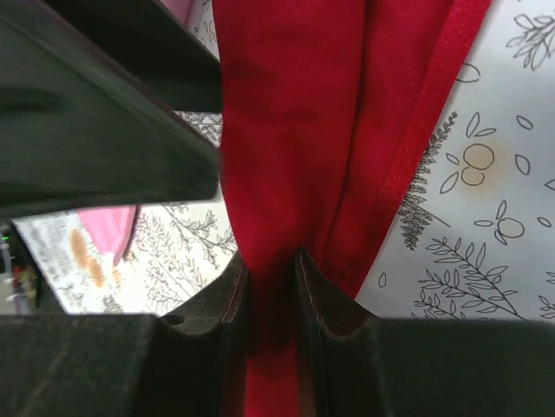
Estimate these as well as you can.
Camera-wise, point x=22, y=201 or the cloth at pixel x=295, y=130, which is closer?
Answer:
point x=22, y=201
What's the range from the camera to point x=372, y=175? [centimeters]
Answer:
12.7
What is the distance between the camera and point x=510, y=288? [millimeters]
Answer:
108
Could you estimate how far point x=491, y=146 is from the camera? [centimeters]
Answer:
10.5
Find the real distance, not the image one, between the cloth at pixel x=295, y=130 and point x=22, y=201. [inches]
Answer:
3.2
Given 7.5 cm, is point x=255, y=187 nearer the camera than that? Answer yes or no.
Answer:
No.
